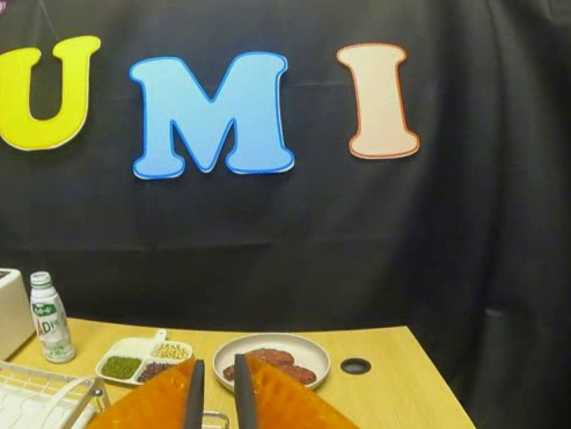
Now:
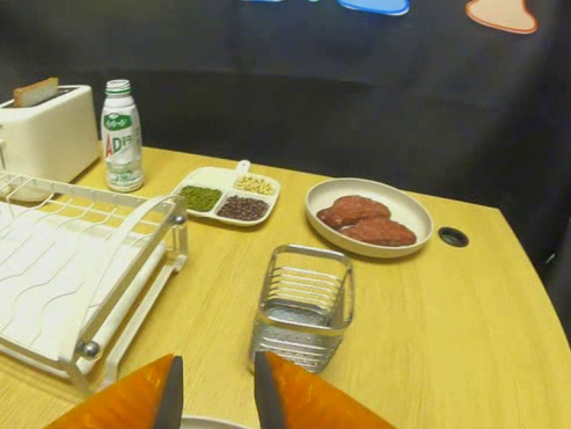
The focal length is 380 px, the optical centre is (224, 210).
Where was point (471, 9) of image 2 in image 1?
[354, 145]
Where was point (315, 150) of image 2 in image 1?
[225, 307]
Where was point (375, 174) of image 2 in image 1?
[280, 322]
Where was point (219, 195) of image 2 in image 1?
[139, 363]
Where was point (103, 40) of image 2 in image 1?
[28, 221]
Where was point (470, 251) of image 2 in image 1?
[372, 375]
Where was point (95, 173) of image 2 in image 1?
[32, 347]
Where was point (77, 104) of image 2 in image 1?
[9, 290]
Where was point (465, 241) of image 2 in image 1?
[367, 367]
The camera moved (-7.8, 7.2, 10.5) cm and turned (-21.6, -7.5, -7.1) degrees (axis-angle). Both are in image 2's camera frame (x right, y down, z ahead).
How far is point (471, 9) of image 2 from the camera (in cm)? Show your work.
In image 1: (354, 145)
Lens distortion: too large to triangulate
Depth ≈ 51.1 cm
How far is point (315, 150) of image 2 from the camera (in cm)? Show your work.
In image 1: (225, 307)
Lens distortion: too large to triangulate
Depth ≈ 74.5 cm
